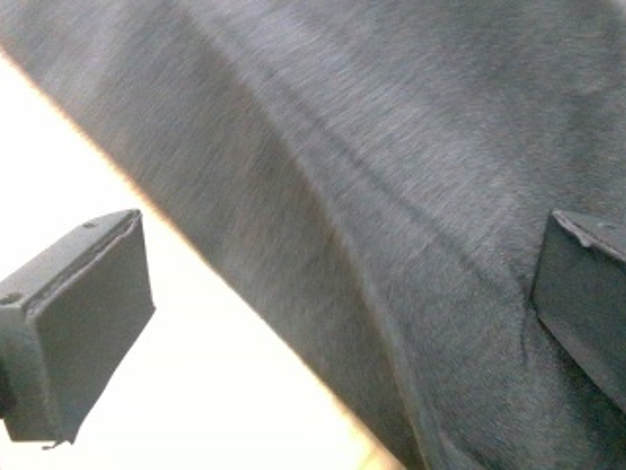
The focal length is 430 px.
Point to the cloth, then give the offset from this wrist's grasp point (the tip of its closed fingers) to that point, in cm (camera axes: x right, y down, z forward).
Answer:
(490, 118), offset (5.6, -4.6, 4.6)

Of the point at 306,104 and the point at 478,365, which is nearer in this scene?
the point at 478,365

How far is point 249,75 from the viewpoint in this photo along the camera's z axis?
162mm

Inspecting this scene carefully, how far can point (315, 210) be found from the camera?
13.2 centimetres

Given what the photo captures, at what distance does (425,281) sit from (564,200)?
0.188ft

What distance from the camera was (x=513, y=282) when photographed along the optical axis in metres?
0.11

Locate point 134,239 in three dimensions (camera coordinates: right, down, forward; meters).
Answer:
(-0.039, 0.001, 0.092)

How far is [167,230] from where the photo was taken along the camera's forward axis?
0.485 feet

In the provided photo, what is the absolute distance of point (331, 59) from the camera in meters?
0.17

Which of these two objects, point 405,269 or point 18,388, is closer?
point 18,388

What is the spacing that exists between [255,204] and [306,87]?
52 millimetres

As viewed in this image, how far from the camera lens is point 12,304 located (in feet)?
0.20

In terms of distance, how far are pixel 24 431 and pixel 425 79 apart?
162 millimetres

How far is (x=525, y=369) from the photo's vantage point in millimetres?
100

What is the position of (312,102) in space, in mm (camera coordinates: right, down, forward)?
(0, -49, 159)

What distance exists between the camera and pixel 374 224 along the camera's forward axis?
0.13 metres

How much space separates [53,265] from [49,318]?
0.034ft

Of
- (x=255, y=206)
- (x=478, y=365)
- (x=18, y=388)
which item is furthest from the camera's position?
(x=255, y=206)
